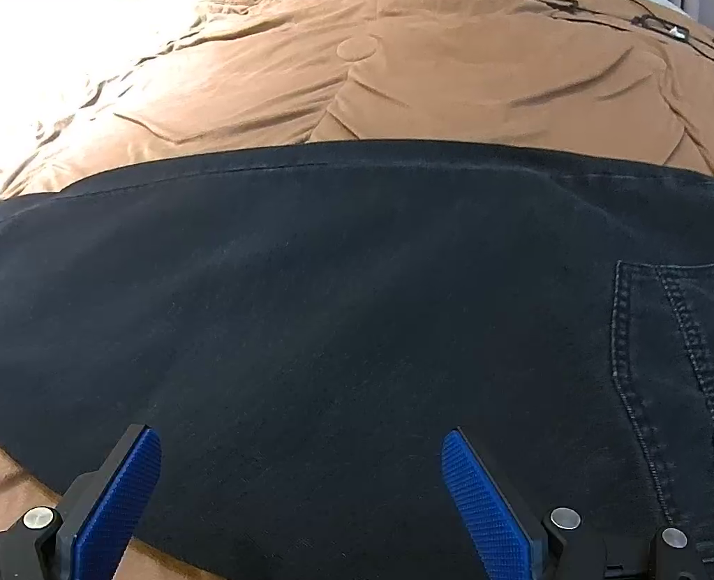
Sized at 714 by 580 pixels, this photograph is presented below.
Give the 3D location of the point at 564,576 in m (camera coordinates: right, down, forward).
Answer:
(0.037, 0.047, 0.056)

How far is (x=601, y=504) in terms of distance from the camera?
0.434ft

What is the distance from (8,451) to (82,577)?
0.690 feet

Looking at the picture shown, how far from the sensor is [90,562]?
0.057m

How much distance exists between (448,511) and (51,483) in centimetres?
19.6

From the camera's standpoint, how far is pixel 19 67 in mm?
672

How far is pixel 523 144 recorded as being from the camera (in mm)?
295

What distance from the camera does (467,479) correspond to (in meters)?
0.098

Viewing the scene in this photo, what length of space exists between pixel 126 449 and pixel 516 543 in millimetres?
88

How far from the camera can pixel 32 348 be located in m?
0.231

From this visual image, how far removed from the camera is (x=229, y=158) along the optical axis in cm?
31.8

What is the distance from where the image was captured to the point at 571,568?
58 mm

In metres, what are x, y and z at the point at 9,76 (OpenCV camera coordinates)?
(-0.746, -0.498, 0.650)
